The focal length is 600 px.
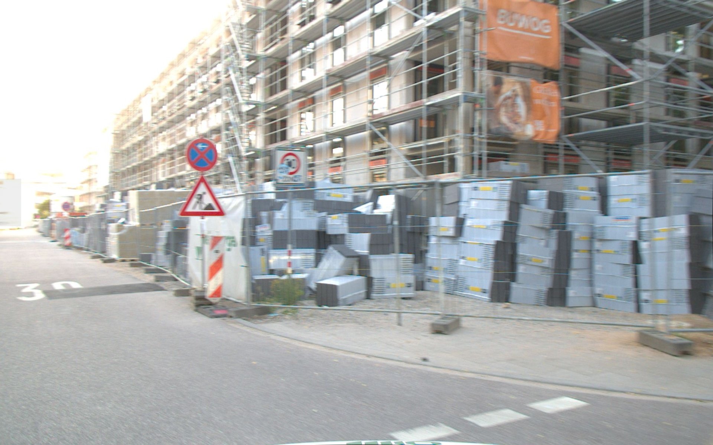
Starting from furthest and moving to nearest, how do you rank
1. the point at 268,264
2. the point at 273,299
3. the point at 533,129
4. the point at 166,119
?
the point at 166,119 → the point at 533,129 → the point at 268,264 → the point at 273,299

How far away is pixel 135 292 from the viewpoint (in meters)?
15.2

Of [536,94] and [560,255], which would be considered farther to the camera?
[536,94]

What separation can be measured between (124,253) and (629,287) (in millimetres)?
19906

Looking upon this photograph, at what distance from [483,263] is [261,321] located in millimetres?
4969

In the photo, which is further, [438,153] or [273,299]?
[438,153]

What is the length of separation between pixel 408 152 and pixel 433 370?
12716mm

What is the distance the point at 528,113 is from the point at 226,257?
9466mm

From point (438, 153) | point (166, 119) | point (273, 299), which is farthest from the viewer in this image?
point (166, 119)

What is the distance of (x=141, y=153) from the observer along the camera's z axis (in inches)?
2326

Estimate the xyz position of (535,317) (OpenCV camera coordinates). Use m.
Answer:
(3.22, 1.76, 11.17)

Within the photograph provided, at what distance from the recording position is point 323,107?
24.3m

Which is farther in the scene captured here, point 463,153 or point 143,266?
point 143,266

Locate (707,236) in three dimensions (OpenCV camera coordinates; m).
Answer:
(6.93, 0.34, 12.04)

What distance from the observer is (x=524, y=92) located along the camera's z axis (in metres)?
16.0

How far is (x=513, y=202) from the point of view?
12.2 m

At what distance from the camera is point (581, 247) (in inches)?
529

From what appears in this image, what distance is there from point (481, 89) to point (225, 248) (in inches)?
324

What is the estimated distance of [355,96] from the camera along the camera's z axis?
72.0 ft

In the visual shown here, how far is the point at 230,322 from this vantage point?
9.80 m

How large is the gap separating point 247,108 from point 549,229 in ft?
55.4

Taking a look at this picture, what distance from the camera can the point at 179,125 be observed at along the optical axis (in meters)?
43.5

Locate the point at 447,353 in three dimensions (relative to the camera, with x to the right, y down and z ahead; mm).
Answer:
(1069, 1624, 7563)
